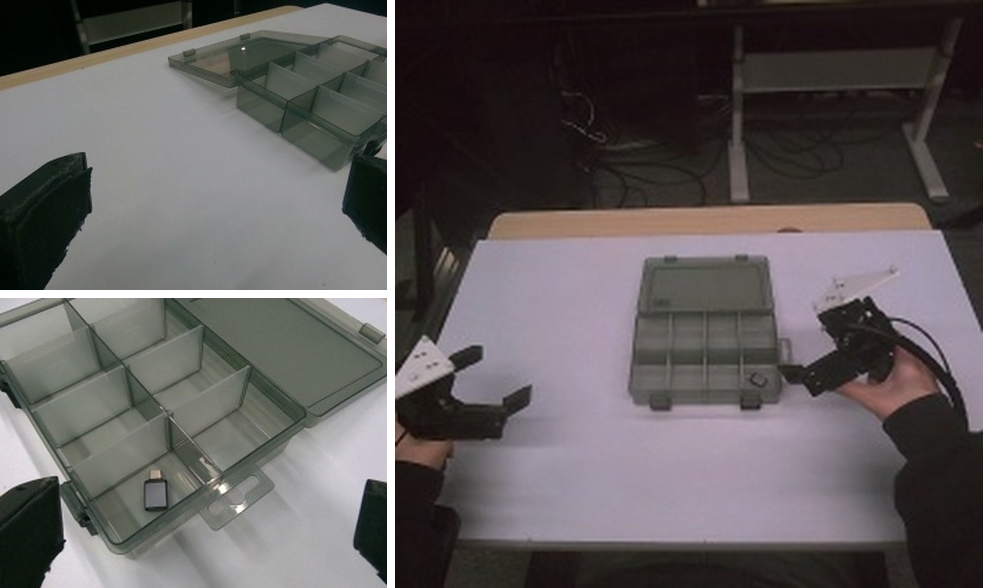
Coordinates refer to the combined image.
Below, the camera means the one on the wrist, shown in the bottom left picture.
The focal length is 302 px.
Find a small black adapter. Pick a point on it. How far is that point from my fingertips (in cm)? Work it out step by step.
Where the fingertips would meet: pixel (201, 481), depth: about 11.2 cm
Small black adapter: pixel (156, 496), depth: about 18.4 cm
Forward = object depth - fingertip depth = 18.4 - 11.2 = 7.2 cm
Right of the fingertips: about -2.2 cm
Down from the fingertips: about 1.3 cm
Straight-line distance = sqrt(forward^2 + right^2 + down^2) = sqrt(7.2^2 + (-2.2)^2 + 1.3^2) = 7.6 cm
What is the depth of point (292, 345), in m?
0.256
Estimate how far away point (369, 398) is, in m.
0.231
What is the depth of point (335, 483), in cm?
19.7
